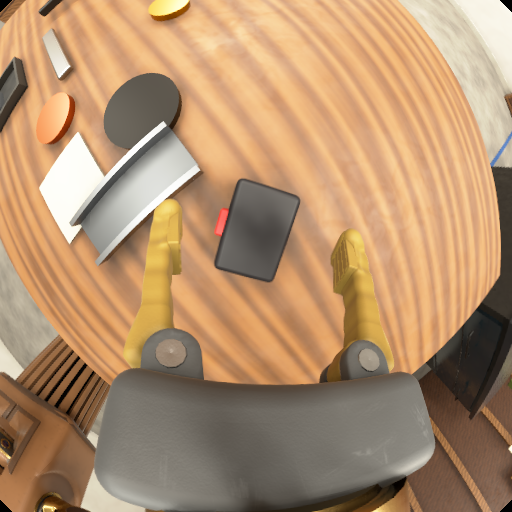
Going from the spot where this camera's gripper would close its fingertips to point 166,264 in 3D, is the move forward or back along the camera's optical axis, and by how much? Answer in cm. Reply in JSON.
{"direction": "back", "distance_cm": 5.0}

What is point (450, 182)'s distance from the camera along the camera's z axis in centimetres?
24.0

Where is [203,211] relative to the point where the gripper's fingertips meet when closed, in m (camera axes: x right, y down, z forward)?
(-0.063, -0.034, 0.096)

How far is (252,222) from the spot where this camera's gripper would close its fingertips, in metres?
0.057

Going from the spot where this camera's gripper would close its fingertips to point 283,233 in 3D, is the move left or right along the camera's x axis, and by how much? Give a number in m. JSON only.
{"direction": "right", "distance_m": 0.021}

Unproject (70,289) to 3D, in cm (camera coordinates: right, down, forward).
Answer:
(-29.2, 5.3, 24.3)

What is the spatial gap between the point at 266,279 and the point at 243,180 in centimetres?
9.6

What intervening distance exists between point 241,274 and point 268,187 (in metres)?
0.085

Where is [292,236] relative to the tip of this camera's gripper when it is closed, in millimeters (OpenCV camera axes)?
(39, -7, 113)

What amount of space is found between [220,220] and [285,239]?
62mm

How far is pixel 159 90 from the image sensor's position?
6.78 inches

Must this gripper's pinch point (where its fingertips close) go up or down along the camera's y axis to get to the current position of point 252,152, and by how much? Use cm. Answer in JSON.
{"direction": "up", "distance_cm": 9.8}

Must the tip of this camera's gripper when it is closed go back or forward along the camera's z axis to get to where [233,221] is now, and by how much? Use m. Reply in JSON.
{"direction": "forward", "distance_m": 0.053}

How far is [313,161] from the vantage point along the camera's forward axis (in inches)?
8.81

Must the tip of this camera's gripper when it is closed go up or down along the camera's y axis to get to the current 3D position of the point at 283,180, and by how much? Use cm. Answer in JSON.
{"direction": "up", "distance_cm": 6.9}

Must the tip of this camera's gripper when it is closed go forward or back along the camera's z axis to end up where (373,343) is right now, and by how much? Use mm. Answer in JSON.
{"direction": "back", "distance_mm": 68}

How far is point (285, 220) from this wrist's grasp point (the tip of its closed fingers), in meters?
0.063

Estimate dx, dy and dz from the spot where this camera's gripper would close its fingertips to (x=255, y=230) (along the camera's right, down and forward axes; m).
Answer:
(-0.005, -0.007, 0.057)

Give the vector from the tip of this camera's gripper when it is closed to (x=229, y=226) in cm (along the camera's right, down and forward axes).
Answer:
(-2.8, -1.0, 5.4)

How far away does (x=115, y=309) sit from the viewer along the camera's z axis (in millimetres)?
258
